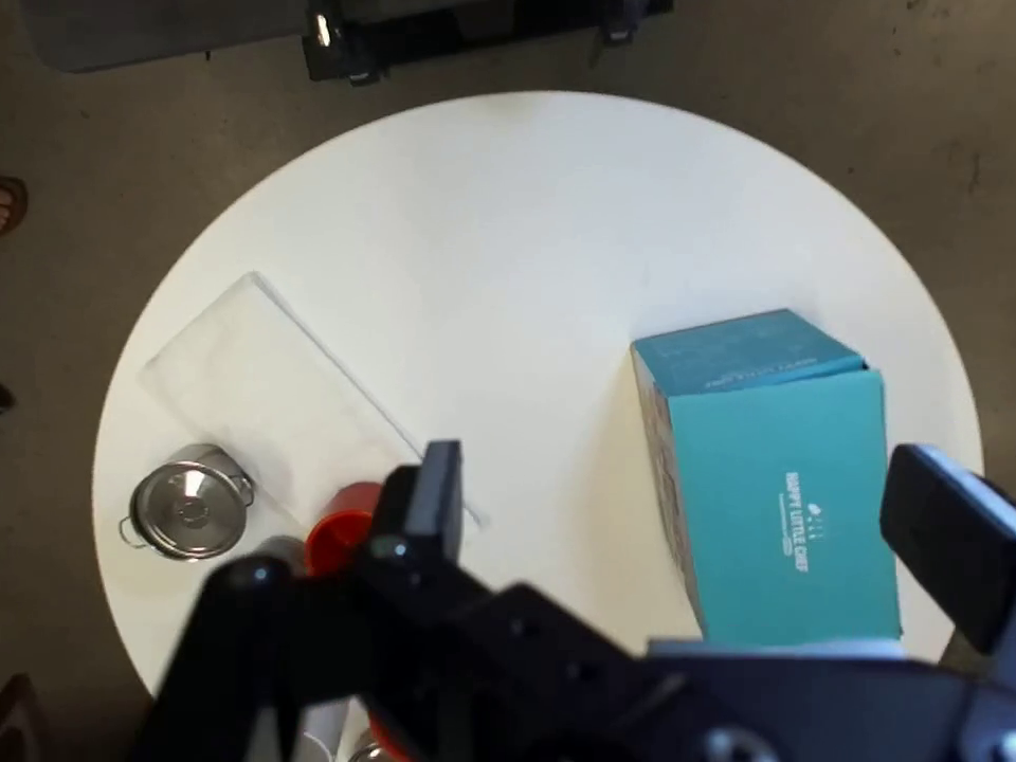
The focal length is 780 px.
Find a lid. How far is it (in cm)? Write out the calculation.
Pixel: (187, 509)
Opposite edges: (130, 511), (246, 511)
Span in pixels = 246 - 130 = 116 px
Physical span ≈ 10.8 cm
Depth = focal length · physical span / span in pixels = 780 · 10.8 / 116 = 72.6 cm
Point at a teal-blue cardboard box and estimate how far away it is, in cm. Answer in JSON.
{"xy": [761, 395], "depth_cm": 57.9}
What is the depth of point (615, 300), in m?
0.74
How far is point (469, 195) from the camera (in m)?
0.71
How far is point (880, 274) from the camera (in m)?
0.73
